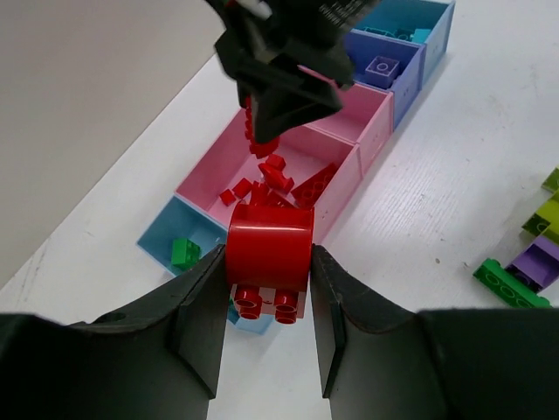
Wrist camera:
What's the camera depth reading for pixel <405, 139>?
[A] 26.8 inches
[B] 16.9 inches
[B]
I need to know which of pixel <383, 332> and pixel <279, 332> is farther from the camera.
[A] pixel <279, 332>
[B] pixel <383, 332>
[A]
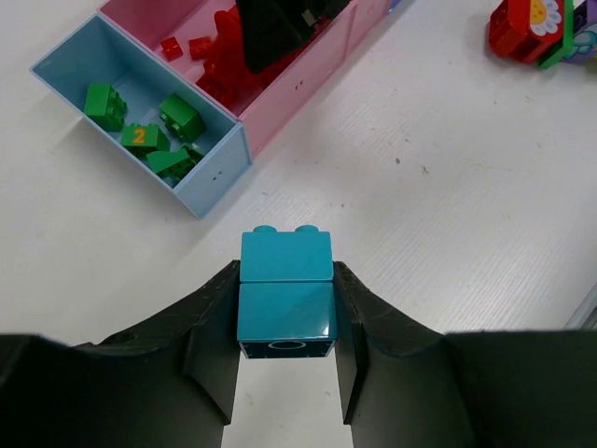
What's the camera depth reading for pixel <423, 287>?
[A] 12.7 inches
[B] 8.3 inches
[A]
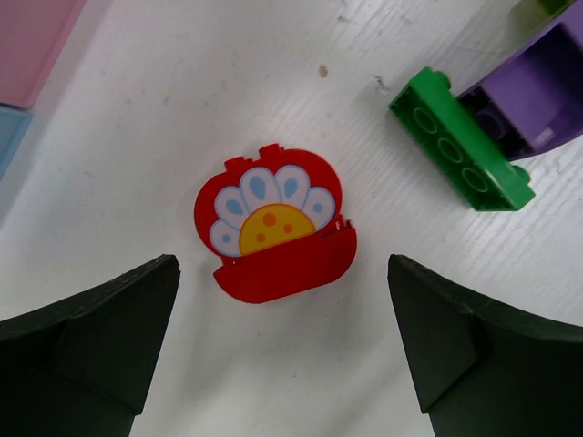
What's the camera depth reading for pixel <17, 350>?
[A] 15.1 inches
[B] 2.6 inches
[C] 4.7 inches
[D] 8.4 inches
[B]
